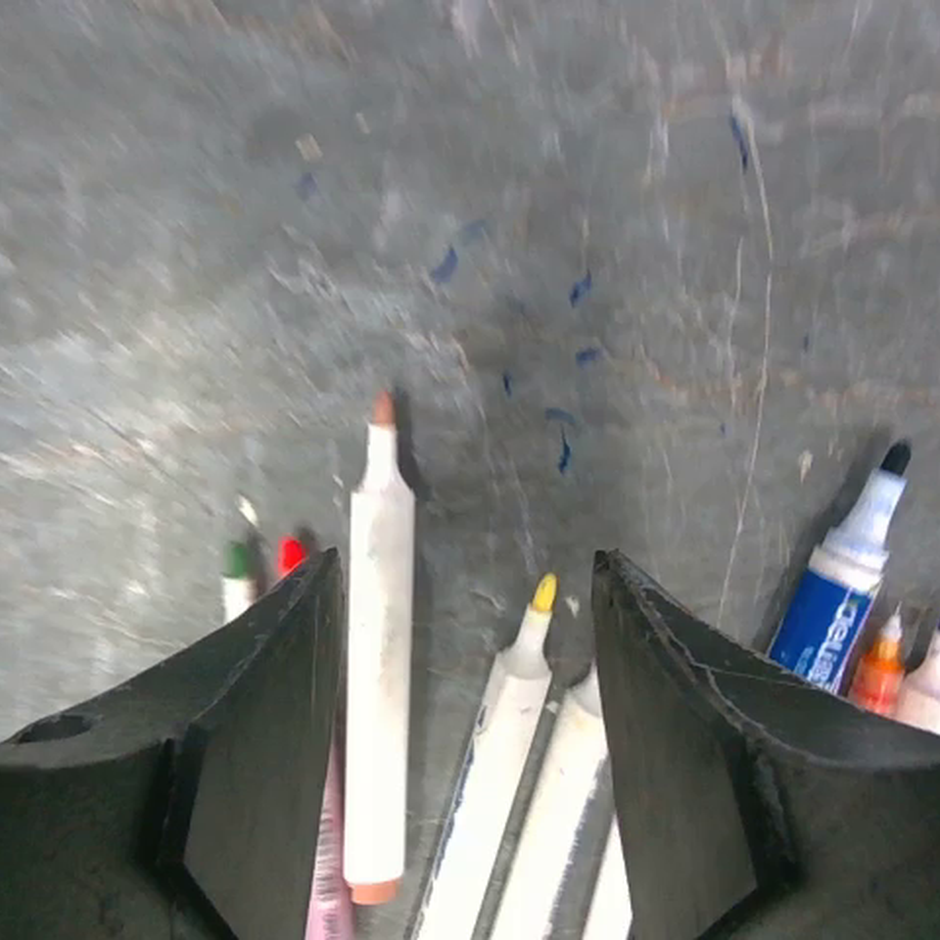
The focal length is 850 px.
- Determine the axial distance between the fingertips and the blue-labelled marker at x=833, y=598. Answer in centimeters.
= 0.7
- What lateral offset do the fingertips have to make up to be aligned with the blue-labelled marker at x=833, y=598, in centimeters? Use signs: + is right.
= 7.4
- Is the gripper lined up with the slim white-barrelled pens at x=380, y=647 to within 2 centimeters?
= no
